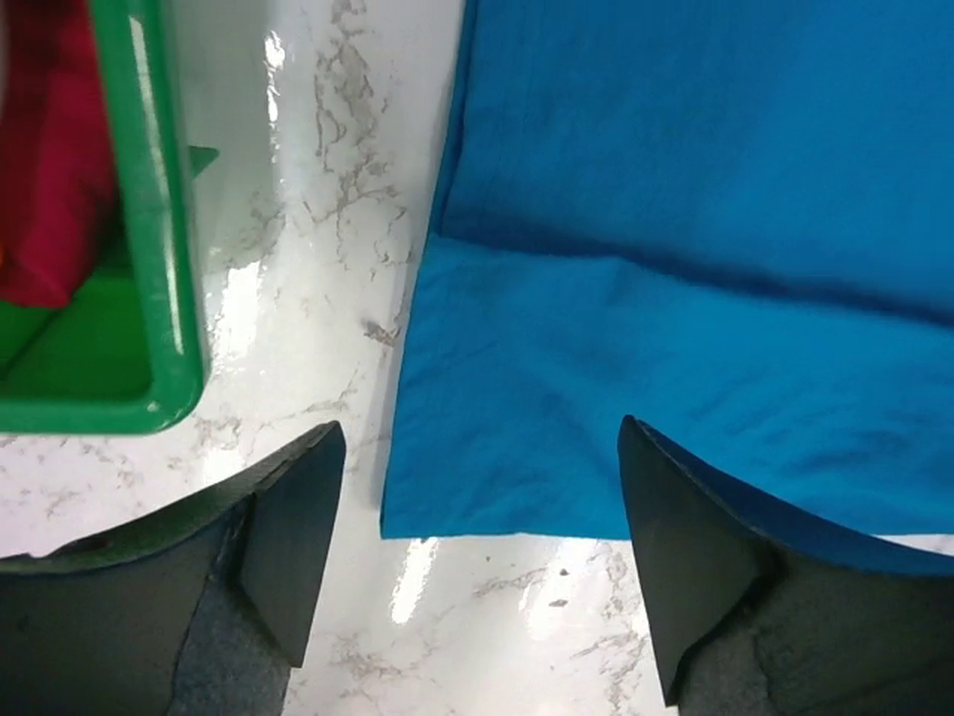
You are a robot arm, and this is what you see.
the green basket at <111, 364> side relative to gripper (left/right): left
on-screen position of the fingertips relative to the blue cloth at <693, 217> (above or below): below
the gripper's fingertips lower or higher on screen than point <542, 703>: higher
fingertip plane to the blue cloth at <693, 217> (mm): 92
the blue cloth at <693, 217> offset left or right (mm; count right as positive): +77
